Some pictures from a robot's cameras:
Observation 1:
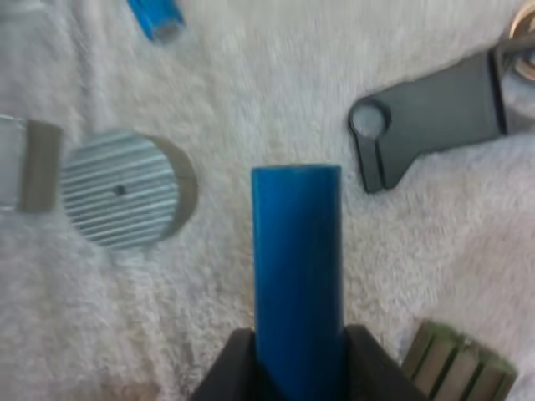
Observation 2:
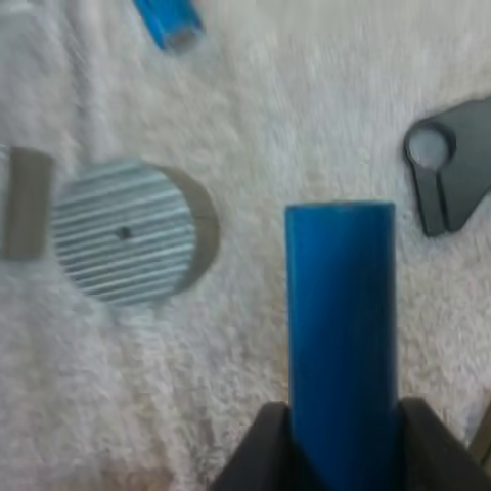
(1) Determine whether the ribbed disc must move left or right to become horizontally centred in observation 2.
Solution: right
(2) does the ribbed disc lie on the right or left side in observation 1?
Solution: left
